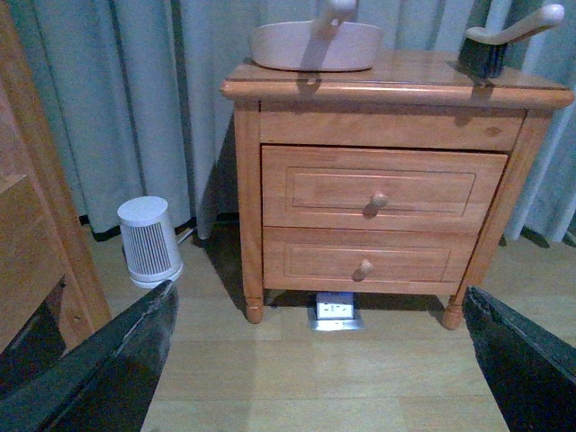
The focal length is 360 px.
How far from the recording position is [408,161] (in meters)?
0.565

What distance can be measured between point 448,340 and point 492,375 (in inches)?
29.22

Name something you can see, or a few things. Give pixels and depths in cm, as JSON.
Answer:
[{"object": "floor socket box", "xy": [336, 312], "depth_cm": 76.5}, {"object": "brush", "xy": [504, 40], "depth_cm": 50.3}, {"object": "small white ribbed appliance", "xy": [149, 241], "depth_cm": 77.6}, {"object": "dustpan", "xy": [315, 46], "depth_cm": 53.0}]

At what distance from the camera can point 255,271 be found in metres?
0.687

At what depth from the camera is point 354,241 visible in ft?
2.118

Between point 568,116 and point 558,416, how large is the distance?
37.31 inches

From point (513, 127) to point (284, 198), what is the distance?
1.188 ft

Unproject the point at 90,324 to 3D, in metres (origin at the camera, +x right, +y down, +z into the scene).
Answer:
(-0.329, 0.173, 0.595)

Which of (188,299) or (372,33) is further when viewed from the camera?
(188,299)

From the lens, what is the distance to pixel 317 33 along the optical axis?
0.520 meters

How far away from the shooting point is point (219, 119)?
2.915ft

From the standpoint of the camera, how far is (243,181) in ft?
1.931

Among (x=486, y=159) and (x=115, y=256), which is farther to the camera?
(x=115, y=256)

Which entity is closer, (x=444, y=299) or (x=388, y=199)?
(x=388, y=199)

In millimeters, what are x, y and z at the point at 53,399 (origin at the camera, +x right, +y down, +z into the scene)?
(-41, 31, 62)

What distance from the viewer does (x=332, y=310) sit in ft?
2.517

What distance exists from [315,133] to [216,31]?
0.417 metres

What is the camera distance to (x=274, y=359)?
0.701 metres
